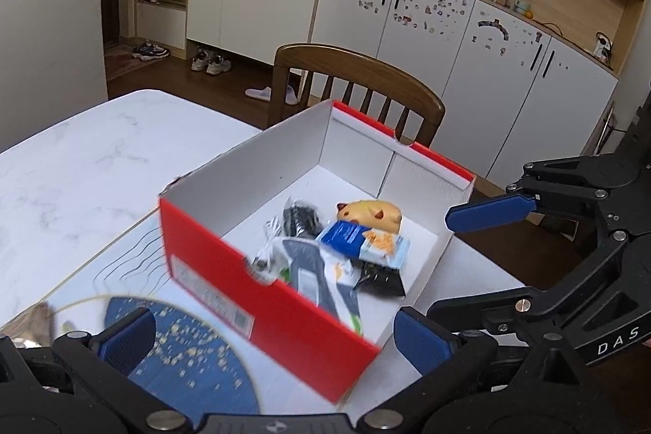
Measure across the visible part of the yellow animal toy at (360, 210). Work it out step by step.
Actual size: about 7.7 cm
Edges: (338, 204), (401, 221)
Apparent size = sqrt((401 - 338)^2 + (221 - 204)^2) = 65 px
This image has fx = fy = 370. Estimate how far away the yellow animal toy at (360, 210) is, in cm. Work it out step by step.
Depth = focal length * actual size / apparent size = 370 * 7.7 / 65 = 43.8 cm
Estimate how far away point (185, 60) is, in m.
2.603
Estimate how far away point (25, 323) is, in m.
0.259
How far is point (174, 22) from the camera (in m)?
2.435
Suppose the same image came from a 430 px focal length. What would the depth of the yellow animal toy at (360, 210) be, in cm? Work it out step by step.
Depth = focal length * actual size / apparent size = 430 * 7.7 / 65 = 50.9 cm
